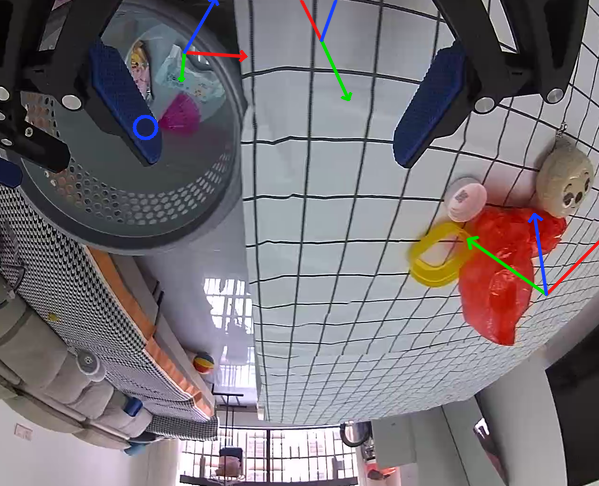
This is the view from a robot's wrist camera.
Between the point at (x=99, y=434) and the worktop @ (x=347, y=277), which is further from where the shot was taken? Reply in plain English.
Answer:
The point at (x=99, y=434), by depth.
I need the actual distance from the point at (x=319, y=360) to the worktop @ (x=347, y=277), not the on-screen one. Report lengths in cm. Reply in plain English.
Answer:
Close to 20.5 cm.
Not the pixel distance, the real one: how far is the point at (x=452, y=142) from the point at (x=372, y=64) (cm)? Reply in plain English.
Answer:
Approximately 8.6 cm.
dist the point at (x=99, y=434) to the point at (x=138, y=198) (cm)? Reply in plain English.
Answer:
It comes to 233.2 cm.
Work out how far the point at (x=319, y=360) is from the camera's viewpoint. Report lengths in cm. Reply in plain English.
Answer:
Maybe 42.5 cm.
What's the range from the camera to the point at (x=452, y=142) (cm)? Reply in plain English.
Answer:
Roughly 18.4 cm.
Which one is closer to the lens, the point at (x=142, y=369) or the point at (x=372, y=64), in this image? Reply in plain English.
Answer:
The point at (x=372, y=64) is the nearer one.
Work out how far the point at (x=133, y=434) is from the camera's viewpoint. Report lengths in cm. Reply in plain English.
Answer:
Estimated at 188.2 cm.
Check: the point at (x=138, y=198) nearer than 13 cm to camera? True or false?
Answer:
false
